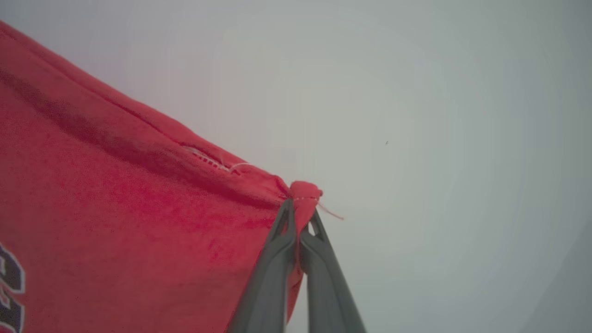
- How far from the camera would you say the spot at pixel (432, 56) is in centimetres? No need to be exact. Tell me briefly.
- Depth: 19 centimeters.
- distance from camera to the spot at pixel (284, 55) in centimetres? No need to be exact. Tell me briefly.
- The spot at pixel (284, 55) sits about 18 centimeters away.
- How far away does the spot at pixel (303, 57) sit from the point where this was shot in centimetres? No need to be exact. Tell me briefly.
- Around 18 centimeters.
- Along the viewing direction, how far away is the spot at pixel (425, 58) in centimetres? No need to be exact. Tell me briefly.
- 19 centimeters, roughly.
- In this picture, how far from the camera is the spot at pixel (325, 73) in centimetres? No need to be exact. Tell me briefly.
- The camera is 18 centimeters from the spot at pixel (325, 73).
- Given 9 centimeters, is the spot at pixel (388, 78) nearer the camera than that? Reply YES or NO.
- NO
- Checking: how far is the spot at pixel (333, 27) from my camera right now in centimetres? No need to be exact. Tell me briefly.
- I'd estimate 18 centimeters.
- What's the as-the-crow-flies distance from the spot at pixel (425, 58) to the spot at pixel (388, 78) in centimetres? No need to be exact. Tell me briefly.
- 4 centimeters or so.
